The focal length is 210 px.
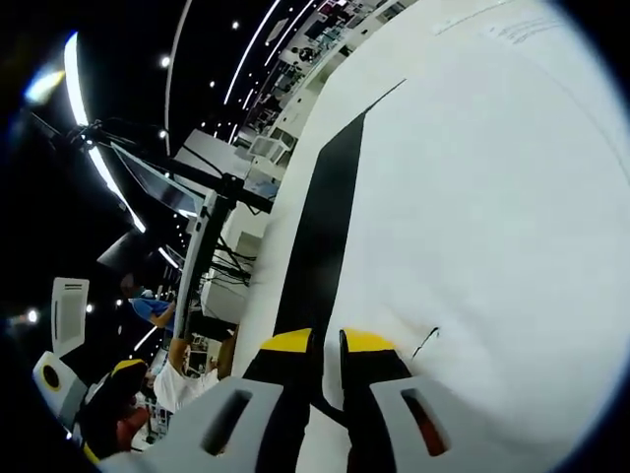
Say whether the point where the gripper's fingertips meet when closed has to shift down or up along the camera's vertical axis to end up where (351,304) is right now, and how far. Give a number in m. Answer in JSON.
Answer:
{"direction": "up", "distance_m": 0.021}

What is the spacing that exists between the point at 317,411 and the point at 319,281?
0.354 ft

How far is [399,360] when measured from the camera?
0.076m

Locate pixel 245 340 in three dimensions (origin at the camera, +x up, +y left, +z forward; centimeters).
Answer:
(-16.3, 12.7, 29.8)

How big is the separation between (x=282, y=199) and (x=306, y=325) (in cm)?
29.8

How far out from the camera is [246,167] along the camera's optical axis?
3.927m

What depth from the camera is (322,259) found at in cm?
18.6

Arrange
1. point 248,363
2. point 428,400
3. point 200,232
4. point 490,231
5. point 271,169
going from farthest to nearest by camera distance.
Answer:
point 271,169, point 200,232, point 248,363, point 490,231, point 428,400

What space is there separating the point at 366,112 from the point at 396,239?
199 mm

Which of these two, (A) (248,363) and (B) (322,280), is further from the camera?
(A) (248,363)

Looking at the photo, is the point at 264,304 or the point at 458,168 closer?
the point at 458,168

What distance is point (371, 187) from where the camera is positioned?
0.159m

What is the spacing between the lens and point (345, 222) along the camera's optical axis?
0.176 m

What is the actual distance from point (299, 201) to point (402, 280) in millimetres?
231

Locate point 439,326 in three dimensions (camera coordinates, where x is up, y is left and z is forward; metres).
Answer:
(-0.036, -0.050, 0.073)

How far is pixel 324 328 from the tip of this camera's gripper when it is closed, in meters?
0.018

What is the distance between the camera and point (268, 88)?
403.4 centimetres

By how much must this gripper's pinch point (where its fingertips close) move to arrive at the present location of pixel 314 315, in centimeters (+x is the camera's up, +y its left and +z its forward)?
(0.1, 1.1, 3.6)

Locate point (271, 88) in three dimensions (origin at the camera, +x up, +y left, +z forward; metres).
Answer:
(3.825, 1.290, 4.060)

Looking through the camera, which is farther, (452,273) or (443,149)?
(443,149)

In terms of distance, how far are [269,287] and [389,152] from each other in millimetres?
228

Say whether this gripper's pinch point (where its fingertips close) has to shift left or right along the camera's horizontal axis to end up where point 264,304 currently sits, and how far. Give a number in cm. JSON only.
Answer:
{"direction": "left", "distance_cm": 8.6}

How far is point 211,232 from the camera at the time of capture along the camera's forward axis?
350 millimetres

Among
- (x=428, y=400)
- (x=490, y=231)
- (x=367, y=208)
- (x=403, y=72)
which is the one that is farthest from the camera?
(x=403, y=72)

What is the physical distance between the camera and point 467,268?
2.84 inches

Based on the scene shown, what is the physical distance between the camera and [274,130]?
8.758 ft

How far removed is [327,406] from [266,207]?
1.593ft
